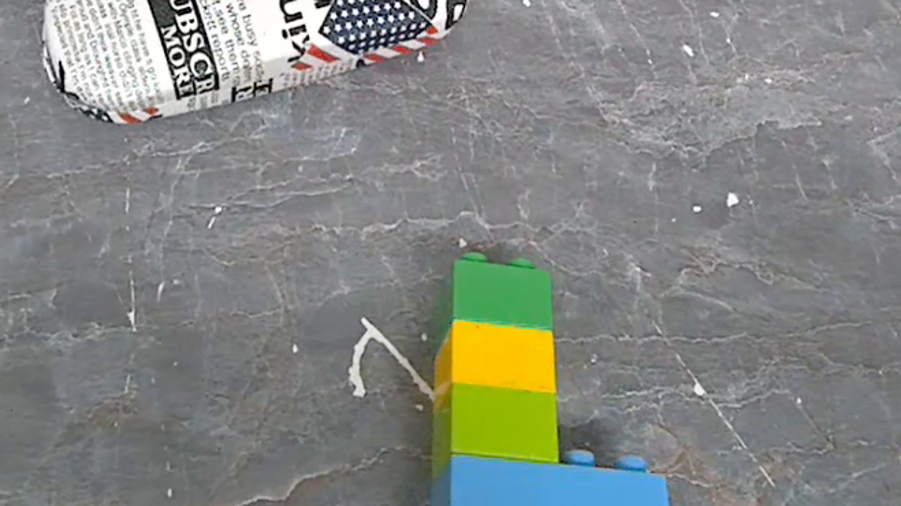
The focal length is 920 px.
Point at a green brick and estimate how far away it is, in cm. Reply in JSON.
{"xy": [492, 423], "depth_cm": 26.5}
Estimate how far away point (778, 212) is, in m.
0.359
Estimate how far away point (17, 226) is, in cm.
30.5
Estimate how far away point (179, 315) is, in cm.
29.9
